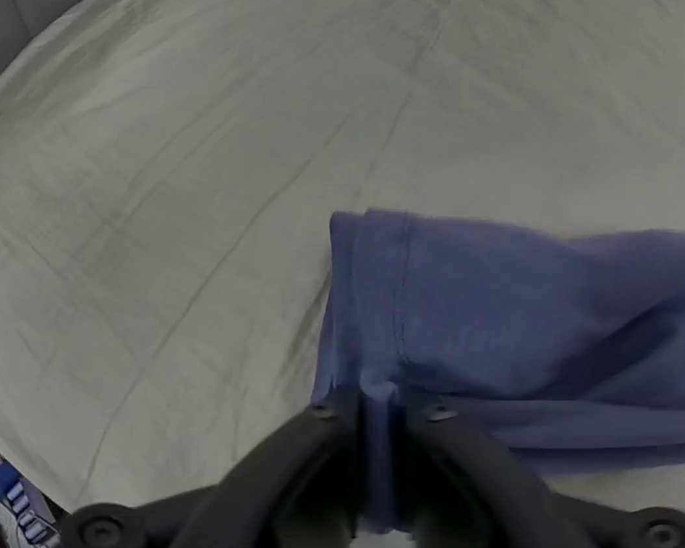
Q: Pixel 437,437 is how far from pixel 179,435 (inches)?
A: Around 4.4 inches.
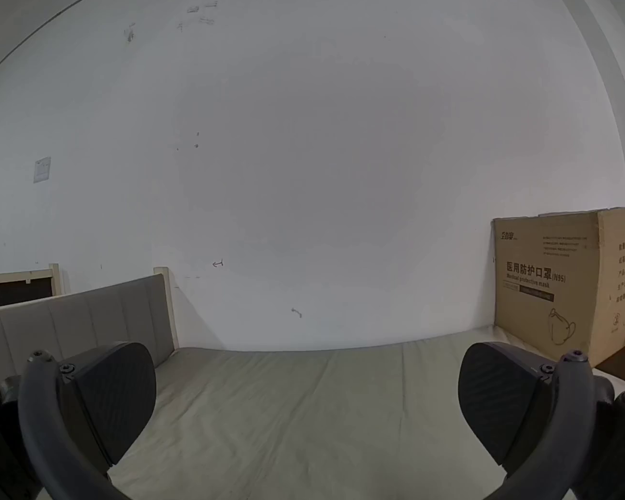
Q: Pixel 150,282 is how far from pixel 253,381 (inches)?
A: Around 22.9 inches.
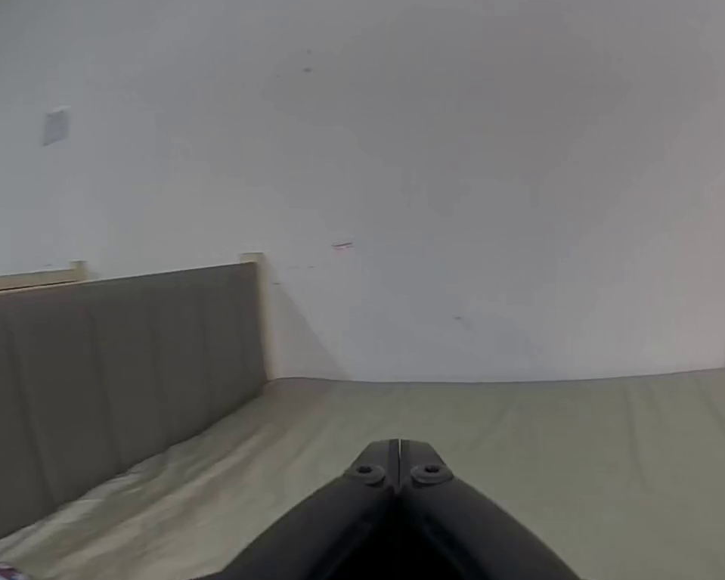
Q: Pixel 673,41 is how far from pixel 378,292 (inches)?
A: Around 46.3 inches.
